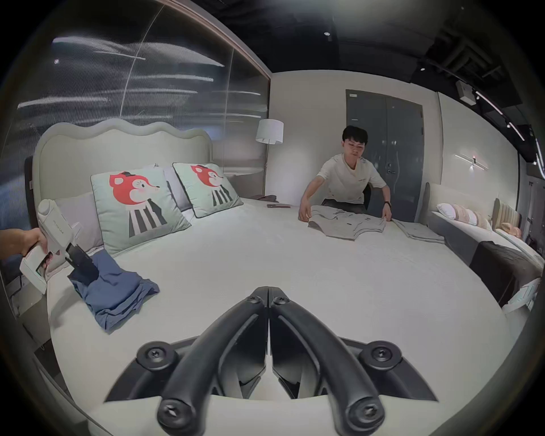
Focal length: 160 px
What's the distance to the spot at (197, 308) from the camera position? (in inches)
11.1
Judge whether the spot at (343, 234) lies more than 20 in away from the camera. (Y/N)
Y
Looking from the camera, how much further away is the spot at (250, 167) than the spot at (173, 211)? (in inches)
66.8
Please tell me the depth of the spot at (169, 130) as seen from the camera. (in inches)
37.7
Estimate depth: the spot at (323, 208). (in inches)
45.4
